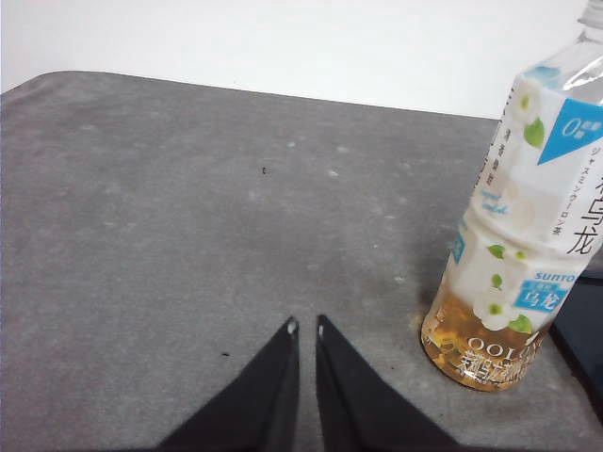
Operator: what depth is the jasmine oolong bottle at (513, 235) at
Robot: about 20.6 cm
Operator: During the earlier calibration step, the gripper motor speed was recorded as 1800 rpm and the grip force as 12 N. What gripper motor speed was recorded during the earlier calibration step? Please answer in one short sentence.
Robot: The recorded gripper motor speed was 1800 rpm.
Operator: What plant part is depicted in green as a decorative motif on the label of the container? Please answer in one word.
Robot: Leaves
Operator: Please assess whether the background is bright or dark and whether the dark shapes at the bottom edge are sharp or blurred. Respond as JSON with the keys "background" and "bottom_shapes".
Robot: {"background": "bright", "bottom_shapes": "blurred"}
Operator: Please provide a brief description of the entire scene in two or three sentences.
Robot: A bottled drink with a mostly white label stands on the right side of a dark grey surface, which is otherwise largely empty. The background beyond the surface is plain and white. Dark, blurred, pointed shapes, which appear to be the gripper, extend into view from the bottom edge.
